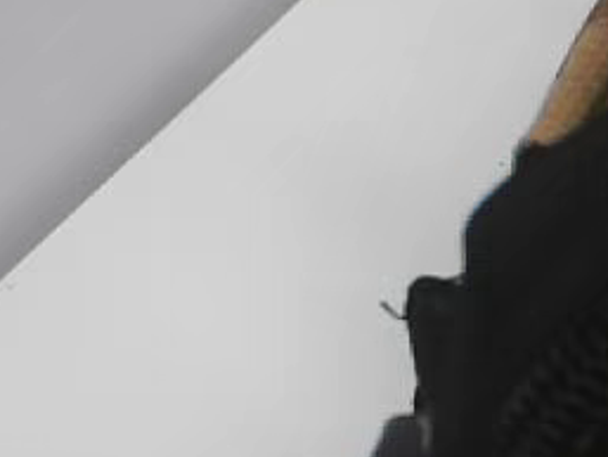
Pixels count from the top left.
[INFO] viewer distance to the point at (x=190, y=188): 42.2 centimetres.
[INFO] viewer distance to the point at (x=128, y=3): 49.9 centimetres.
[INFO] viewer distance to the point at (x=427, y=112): 40.2 centimetres.
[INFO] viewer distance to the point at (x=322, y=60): 43.8 centimetres.
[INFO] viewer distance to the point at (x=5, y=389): 39.7 centimetres.
